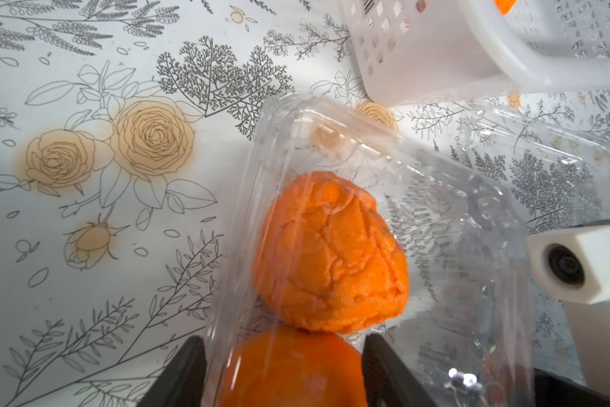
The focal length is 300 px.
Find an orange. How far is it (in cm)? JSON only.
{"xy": [330, 272], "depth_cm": 12.0}
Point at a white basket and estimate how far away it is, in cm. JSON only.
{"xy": [600, 25], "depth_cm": 29.4}
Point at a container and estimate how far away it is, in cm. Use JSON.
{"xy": [462, 327], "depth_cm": 20.0}
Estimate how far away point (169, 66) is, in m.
0.17
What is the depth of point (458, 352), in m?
0.20
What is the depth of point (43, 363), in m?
0.12
